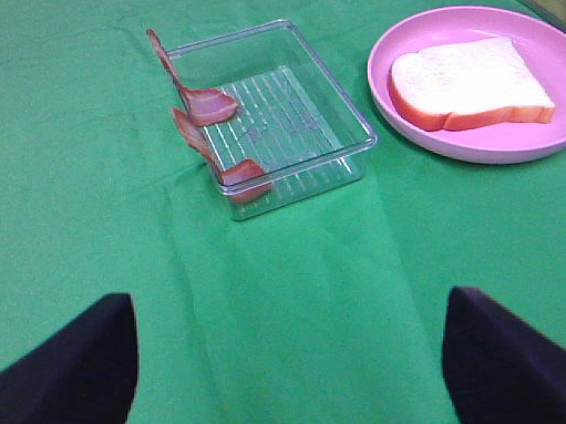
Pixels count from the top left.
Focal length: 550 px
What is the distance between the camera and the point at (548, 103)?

482 millimetres

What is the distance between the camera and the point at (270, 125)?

514 millimetres

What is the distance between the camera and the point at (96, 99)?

550 millimetres

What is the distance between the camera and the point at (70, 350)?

92 millimetres

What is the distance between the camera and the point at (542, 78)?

526 millimetres

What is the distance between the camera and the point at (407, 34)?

557 millimetres

